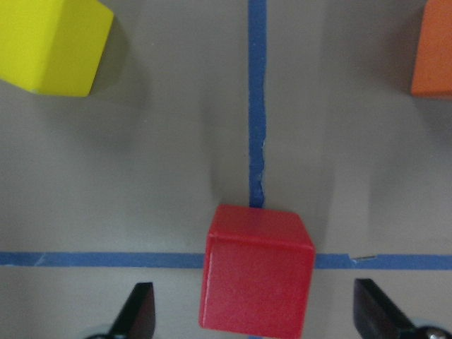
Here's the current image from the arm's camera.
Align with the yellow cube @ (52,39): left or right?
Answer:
left
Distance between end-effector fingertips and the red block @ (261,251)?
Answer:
about 1 in
